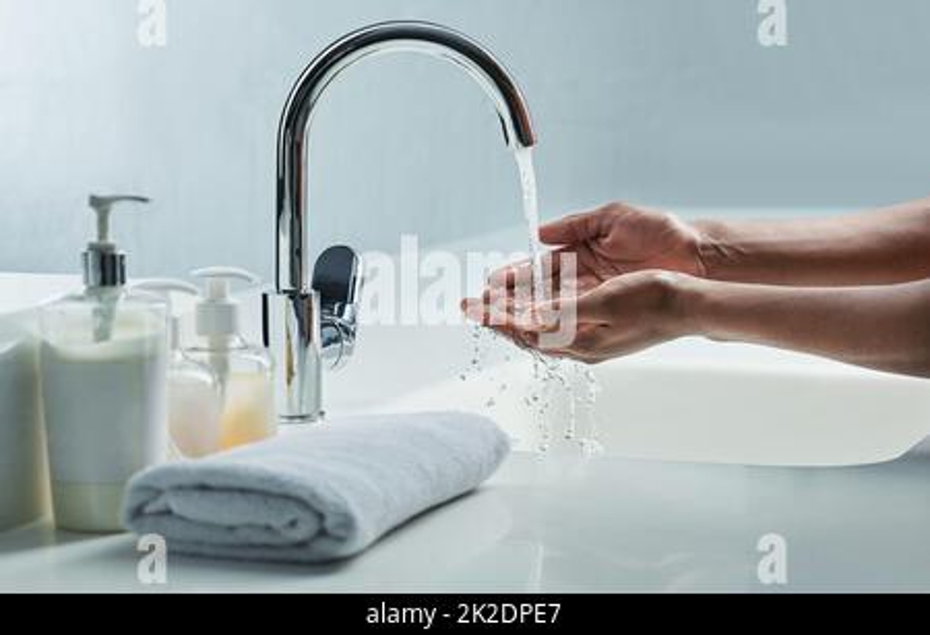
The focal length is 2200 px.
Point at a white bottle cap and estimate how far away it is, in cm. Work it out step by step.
Location: (220, 300)
Edge pixels: (213, 336), (226, 267)
Size in the image = √((226 - 213)² + (336 - 267)²) = 70 px
Real size ≈ 4.6 cm
Depth = focal length · real size / size in the image = 2200 · 4.6 / 70 = 144.6 cm
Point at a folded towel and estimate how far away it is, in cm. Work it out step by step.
Location: (315, 487)
Edge pixels: (129, 524), (505, 449)
Size in the image = √((505 - 129)² + (524 - 449)²) = 383 px
Real size ≈ 22.7 cm
Depth = focal length · real size / size in the image = 2200 · 22.7 / 383 = 130.4 cm
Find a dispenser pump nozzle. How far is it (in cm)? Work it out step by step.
Location: (104, 247)
Edge pixels: (102, 286), (110, 197)
Size in the image = √((110 - 102)² + (286 - 197)²) = 89 px
Real size ≈ 5.4 cm
Depth = focal length · real size / size in the image = 2200 · 5.4 / 89 = 133.5 cm
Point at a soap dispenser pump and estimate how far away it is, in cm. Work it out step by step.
Location: (102, 383)
Edge pixels: (94, 528), (114, 197)
Size in the image = √((114 - 94)² + (528 - 197)²) = 332 px
Real size ≈ 19.9 cm
Depth = focal length · real size / size in the image = 2200 · 19.9 / 332 = 131.9 cm
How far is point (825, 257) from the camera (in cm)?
206.3
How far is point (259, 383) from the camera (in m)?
1.484
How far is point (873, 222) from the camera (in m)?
2.038
